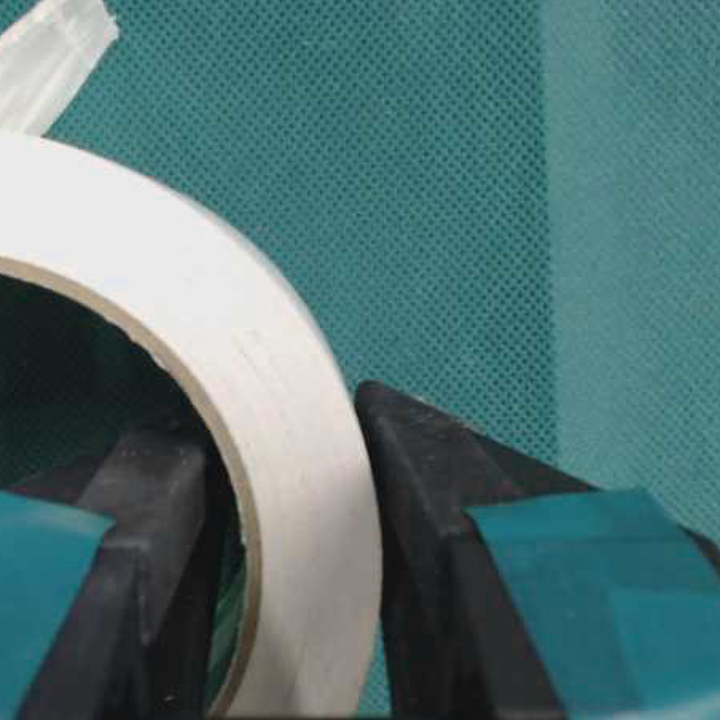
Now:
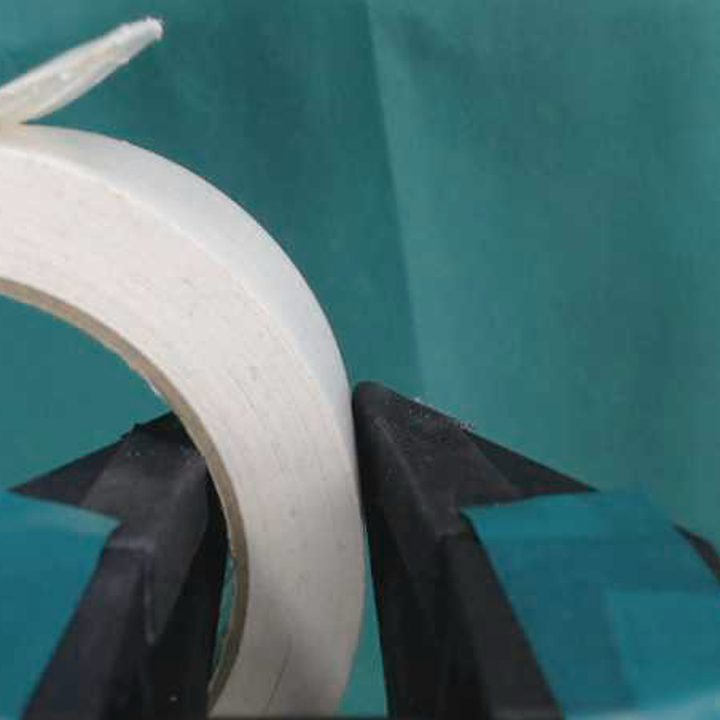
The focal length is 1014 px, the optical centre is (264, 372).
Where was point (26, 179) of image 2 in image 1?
moved
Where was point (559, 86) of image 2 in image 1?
out of view
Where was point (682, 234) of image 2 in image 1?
out of view
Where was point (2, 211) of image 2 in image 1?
moved
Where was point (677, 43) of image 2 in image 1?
out of view
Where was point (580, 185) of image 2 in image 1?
out of view
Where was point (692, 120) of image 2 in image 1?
out of view
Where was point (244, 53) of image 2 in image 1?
out of view
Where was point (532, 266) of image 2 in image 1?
out of view
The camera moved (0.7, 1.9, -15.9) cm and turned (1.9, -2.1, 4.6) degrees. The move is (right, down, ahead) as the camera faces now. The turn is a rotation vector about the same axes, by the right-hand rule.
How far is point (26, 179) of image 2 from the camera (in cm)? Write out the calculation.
Same point in image 1: it moved, so can't triangulate
Depth ≈ 10.9 cm
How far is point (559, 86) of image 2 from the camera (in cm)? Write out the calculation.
Same point in image 1: out of view, so can't triangulate
Depth ≈ 31.4 cm
